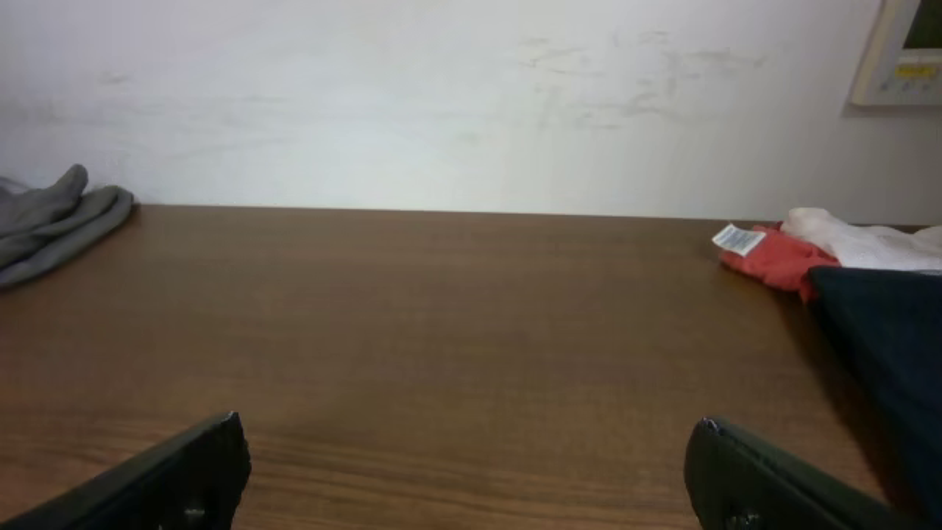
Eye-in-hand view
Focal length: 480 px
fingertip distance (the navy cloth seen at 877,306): 408 mm.
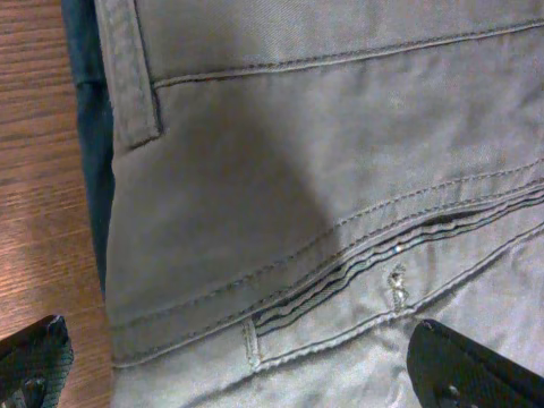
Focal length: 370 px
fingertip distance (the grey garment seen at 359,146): 66 mm.
